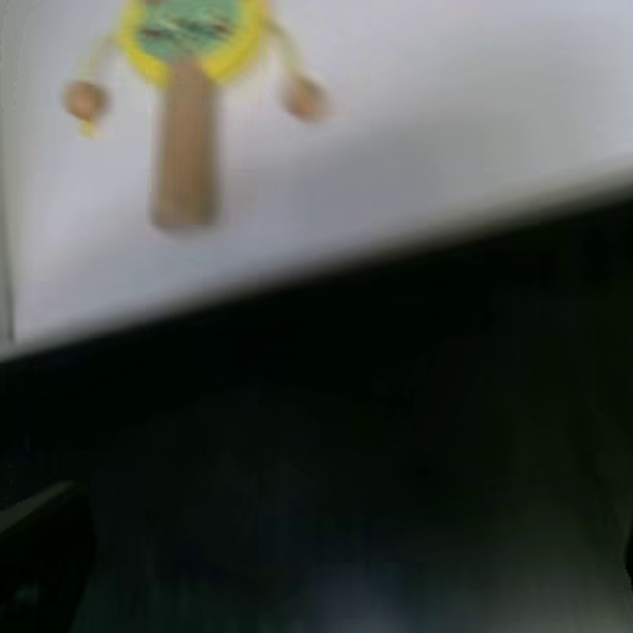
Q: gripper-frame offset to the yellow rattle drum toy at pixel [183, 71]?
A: Left 6.5 centimeters, up 5.7 centimeters, forward 13.8 centimeters
